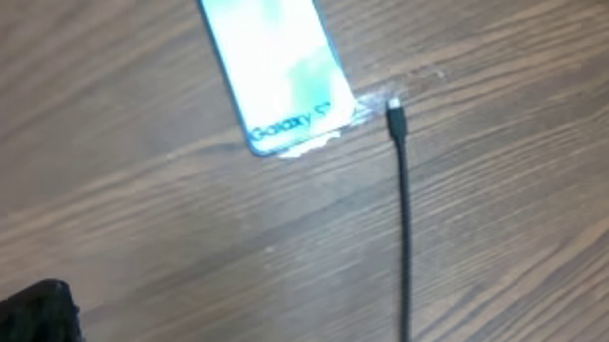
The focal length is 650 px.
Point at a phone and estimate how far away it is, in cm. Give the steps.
Position in the image: (291, 88)
Opposite edges: (218, 51), (320, 16)
Size in pixels = √((320 − 218)² + (51 − 16)²) = 108 px
True size ≈ 7.3 cm
Distance from the camera = focal length × true size ÷ size in pixels = 650 × 7.3 ÷ 108 = 43.9 cm
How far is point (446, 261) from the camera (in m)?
0.443
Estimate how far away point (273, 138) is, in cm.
43.3
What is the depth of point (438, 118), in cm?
46.4
